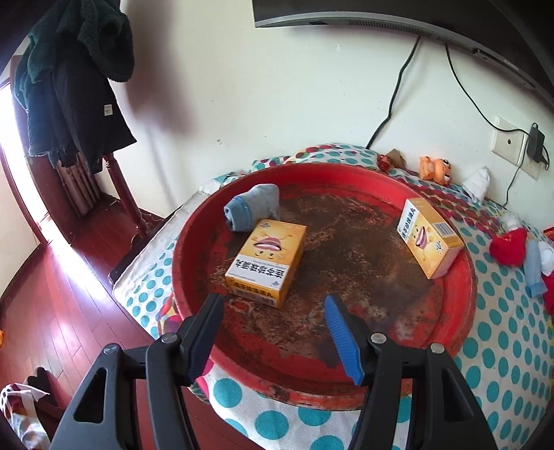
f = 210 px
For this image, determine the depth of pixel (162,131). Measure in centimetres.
71.2 centimetres

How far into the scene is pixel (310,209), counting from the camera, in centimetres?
29.5 centimetres

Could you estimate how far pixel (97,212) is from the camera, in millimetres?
1607 millimetres

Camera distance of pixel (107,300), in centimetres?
88.6 centimetres

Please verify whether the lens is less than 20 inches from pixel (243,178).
Yes

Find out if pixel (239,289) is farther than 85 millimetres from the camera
Yes

